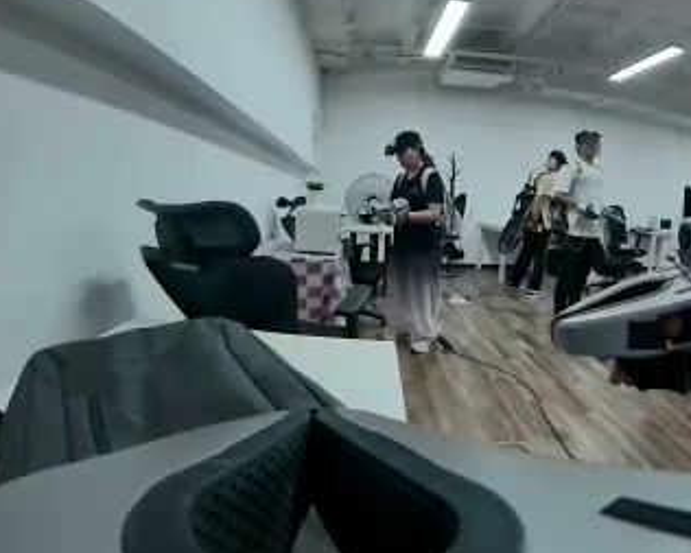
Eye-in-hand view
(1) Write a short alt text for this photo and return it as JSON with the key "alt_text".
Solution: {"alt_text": "Wide-angle view of a white-walled office with a wooden floor, where three people stand among desks and chairs."}
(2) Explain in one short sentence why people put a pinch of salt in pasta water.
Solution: Salt seasons the pasta as it cooks.
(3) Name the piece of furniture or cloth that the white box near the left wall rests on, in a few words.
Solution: A table with a checkered cloth
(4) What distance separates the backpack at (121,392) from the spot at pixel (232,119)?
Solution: Roughly 163 cm in a straight line.
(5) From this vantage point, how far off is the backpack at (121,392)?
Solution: Its depth is about 32 cm.
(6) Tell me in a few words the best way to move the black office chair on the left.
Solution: Roll it by its backrest
